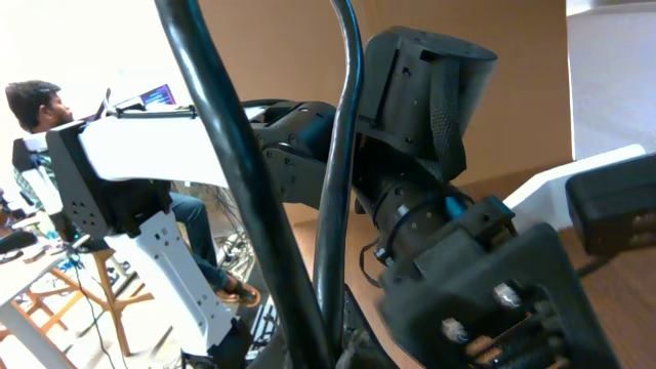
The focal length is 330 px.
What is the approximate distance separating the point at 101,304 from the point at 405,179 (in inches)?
100.84

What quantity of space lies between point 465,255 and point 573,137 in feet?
3.131

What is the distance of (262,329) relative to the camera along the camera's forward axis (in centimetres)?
64.2

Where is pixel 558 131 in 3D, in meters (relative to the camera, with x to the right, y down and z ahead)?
(0.607, -0.134, 0.862)

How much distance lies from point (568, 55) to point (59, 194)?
3.356 feet

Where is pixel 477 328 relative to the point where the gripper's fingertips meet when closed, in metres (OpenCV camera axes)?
(0.054, 0.017, 0.022)

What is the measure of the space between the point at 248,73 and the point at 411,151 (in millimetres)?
786

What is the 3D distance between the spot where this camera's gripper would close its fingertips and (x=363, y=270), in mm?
681

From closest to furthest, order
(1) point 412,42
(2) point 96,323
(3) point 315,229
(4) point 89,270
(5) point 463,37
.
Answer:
1. (1) point 412,42
2. (5) point 463,37
3. (3) point 315,229
4. (4) point 89,270
5. (2) point 96,323

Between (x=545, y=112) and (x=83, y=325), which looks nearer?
(x=545, y=112)

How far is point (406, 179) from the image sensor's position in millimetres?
198

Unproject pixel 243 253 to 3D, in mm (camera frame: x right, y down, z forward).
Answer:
(-637, 548, 2588)

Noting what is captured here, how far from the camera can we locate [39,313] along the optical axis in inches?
83.92

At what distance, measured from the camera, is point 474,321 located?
4.61 inches

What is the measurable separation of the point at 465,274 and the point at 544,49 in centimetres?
89.8

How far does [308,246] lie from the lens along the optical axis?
0.910m

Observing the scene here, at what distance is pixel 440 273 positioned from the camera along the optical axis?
0.426 ft

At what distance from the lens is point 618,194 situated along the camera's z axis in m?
0.148

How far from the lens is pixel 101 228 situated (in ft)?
1.127

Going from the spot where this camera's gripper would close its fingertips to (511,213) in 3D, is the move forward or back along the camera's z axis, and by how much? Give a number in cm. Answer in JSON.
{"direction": "forward", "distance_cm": 4.2}

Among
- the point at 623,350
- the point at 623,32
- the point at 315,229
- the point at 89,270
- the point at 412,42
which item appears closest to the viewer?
the point at 412,42

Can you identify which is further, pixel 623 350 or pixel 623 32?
pixel 623 32

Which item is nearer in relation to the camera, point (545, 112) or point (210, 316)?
point (210, 316)

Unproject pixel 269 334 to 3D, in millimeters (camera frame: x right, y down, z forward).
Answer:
(-106, 286, 627)

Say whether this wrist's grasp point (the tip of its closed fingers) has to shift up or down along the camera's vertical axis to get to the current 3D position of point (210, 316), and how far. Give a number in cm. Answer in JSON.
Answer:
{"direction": "down", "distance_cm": 14.3}

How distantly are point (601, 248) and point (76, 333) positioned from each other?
2.997 metres

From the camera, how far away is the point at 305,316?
69mm
